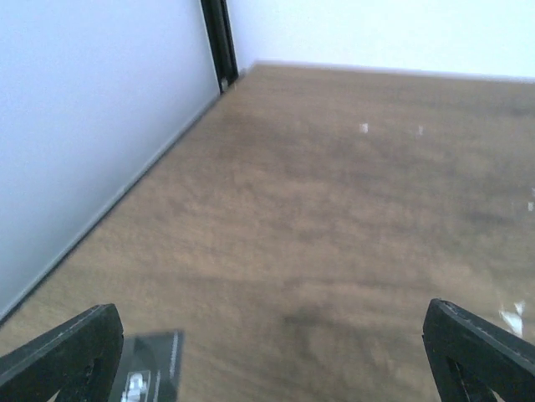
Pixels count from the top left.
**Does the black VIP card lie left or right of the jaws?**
left

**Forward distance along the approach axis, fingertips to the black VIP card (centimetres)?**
approx. 7.4 centimeters

